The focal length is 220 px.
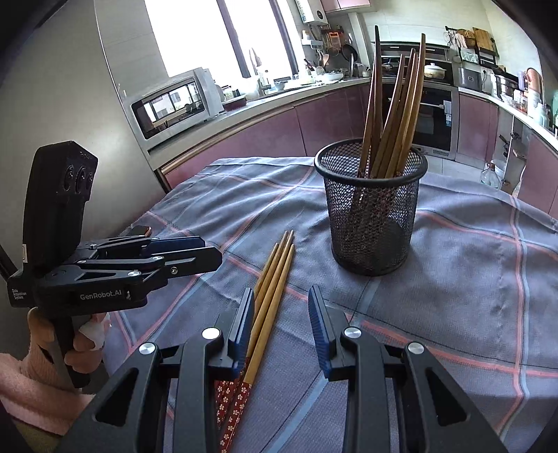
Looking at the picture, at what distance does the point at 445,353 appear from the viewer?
0.107 meters

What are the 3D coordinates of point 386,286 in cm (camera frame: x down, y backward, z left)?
(4.0, -16.7, -9.3)

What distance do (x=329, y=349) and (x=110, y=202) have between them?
55.7 cm

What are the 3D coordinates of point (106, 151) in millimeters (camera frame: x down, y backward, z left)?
(-210, -343, 405)

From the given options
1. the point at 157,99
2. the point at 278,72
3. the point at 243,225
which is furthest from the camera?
the point at 278,72

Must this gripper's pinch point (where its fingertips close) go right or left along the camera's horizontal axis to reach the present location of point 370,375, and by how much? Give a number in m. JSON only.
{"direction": "right", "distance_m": 0.028}

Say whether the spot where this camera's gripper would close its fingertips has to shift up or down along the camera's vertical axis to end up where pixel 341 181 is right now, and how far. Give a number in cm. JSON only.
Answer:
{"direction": "up", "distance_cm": 7.5}

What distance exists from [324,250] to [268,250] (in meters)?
0.062

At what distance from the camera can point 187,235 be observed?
0.966 ft

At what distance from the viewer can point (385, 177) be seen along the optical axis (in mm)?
160

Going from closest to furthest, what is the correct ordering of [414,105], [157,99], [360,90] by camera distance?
1. [414,105]
2. [157,99]
3. [360,90]

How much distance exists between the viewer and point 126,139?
1.227 feet

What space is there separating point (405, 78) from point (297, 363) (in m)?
0.272

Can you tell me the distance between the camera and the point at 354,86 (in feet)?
4.540

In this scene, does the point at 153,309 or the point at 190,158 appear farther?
the point at 190,158

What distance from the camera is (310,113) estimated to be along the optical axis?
1.037 meters

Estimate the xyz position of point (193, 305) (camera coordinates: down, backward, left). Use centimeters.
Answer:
(6.8, -20.4, 9.1)

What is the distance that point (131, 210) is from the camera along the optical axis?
1.467ft

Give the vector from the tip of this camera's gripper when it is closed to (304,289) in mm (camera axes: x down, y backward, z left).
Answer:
(7, -61, -21)

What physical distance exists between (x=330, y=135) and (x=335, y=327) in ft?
4.667

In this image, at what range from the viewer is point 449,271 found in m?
0.153

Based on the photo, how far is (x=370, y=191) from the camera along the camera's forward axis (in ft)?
0.411

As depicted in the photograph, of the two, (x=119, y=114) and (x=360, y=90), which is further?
(x=360, y=90)

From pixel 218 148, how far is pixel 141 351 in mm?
747

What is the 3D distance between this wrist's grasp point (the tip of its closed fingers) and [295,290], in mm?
65

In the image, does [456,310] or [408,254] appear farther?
[408,254]

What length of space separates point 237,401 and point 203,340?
97 mm
